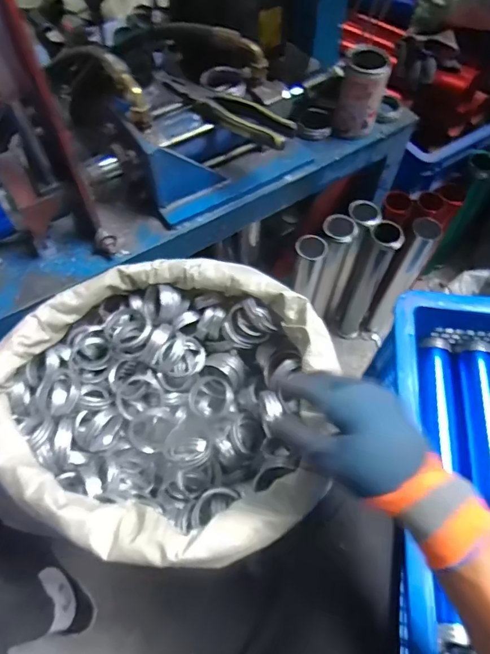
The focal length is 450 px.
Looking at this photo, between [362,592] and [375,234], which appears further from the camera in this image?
[375,234]

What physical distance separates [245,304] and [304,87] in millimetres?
348

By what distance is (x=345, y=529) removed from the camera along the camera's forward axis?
0.452m

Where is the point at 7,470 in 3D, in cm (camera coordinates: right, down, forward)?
(-23.7, 14.3, 44.7)

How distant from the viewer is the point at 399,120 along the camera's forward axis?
0.720 m

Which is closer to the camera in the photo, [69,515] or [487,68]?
[69,515]

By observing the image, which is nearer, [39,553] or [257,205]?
[257,205]

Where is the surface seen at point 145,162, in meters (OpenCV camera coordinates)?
(-0.121, -0.200, 0.547)

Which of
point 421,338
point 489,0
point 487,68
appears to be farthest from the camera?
point 487,68

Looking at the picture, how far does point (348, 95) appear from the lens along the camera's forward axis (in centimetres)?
64.4

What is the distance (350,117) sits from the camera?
66.4cm

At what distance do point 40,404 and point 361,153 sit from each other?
597 mm

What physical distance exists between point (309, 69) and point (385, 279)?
428 mm

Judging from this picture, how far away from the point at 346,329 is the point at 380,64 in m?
0.577

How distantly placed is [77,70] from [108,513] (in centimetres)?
61.2

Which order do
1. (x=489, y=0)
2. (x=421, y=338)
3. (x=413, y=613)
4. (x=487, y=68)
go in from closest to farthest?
(x=413, y=613) → (x=421, y=338) → (x=489, y=0) → (x=487, y=68)

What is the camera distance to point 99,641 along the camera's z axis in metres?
0.783

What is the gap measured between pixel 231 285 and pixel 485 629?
403mm

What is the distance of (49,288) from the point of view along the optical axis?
56.0cm

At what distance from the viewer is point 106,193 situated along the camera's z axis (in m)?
0.623

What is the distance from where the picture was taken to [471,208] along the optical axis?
3.149 feet

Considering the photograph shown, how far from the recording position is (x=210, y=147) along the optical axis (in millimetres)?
603

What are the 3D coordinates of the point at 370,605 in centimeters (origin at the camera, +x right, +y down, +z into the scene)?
(12.1, 26.8, 43.2)
